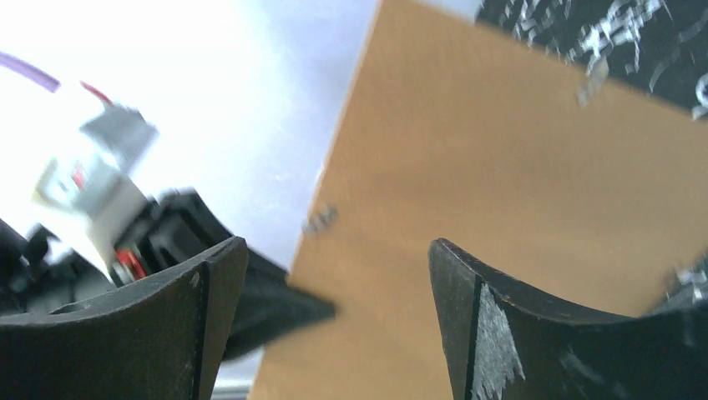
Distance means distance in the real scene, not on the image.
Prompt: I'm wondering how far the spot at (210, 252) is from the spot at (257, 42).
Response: roughly 20.0 in

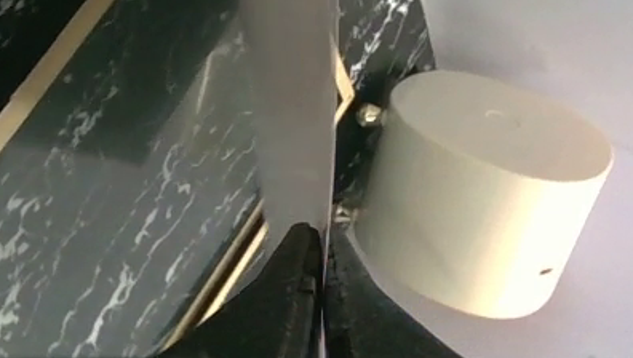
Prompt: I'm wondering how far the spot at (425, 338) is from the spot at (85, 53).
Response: roughly 12.8 in

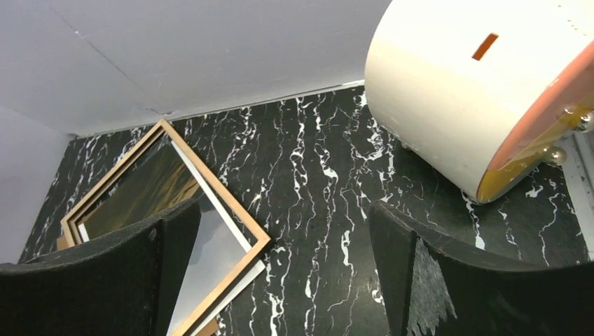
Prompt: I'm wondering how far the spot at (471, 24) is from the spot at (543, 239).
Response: roughly 11.4 in

